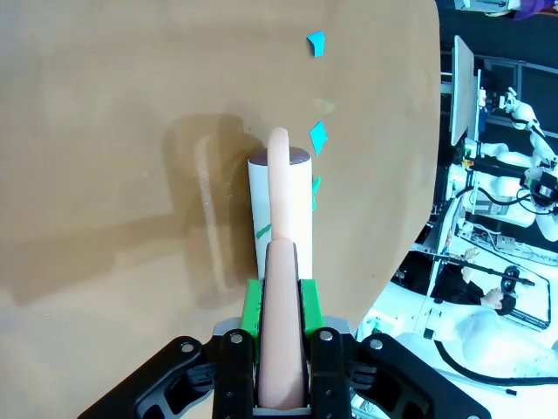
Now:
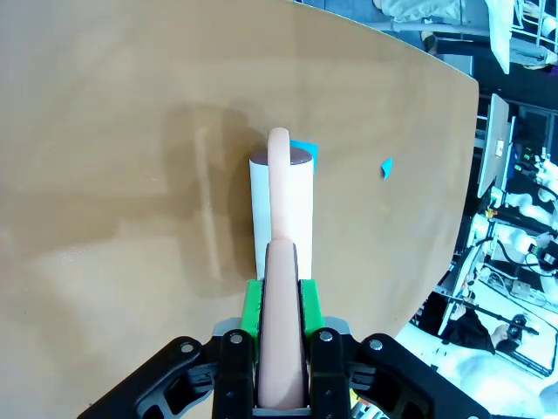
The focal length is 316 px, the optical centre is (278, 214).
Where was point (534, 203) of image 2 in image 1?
[510, 150]
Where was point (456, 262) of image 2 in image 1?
[435, 220]
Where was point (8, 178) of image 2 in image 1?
out of view
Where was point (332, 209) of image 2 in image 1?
[222, 80]
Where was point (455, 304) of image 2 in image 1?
[441, 261]
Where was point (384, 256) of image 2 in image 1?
[338, 180]
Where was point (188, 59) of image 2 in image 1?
out of view
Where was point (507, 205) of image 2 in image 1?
[483, 155]
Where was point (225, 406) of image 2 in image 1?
on the gripper
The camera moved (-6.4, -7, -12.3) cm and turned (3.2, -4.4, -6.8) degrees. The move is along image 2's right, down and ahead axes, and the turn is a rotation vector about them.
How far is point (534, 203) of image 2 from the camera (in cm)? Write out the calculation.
In image 1: (510, 150)
Lens distortion: too large to triangulate
Depth by eye: about 194.3 cm
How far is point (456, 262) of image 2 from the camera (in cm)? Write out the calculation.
In image 1: (435, 220)
Lens distortion: too large to triangulate
Depth by eye: about 187.6 cm
